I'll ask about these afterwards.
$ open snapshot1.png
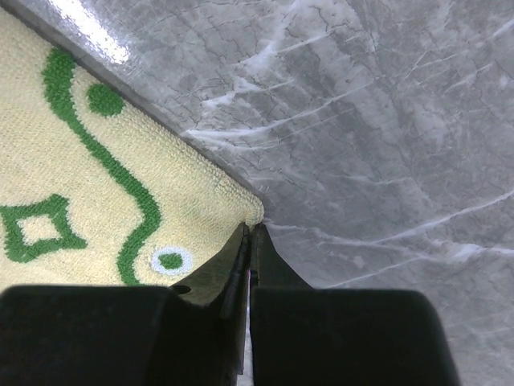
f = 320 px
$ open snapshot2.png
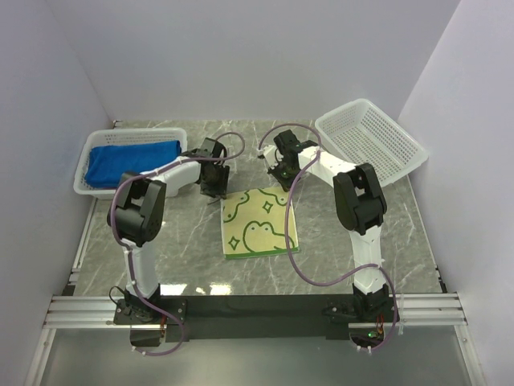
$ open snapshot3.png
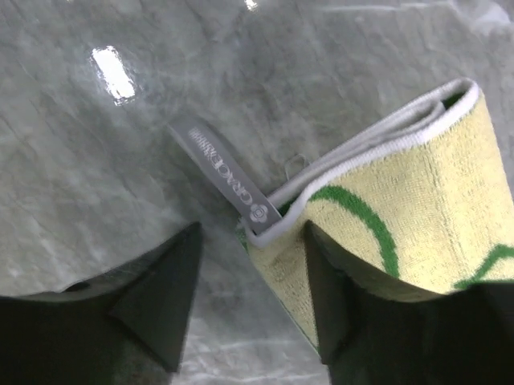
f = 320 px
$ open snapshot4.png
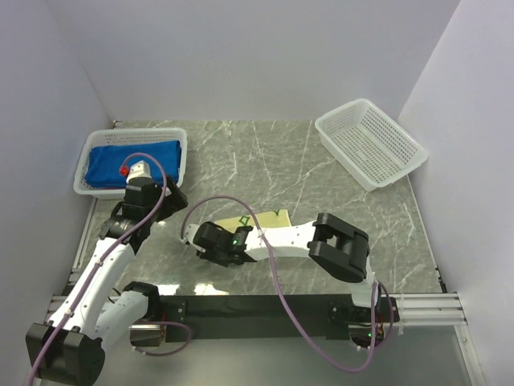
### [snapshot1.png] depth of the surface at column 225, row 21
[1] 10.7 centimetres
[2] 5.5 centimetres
1

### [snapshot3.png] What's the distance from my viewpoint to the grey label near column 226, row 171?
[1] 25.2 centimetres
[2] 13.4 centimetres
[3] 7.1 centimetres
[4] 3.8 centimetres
2

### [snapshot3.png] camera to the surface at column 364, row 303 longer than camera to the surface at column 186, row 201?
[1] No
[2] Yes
1

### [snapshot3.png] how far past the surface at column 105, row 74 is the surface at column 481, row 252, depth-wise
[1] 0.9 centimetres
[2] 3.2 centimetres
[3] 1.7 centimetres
2

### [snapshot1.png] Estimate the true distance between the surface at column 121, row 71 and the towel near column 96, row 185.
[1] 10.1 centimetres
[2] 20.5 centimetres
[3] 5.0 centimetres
3

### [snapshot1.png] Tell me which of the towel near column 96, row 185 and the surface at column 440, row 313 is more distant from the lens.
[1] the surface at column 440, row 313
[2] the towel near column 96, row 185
1

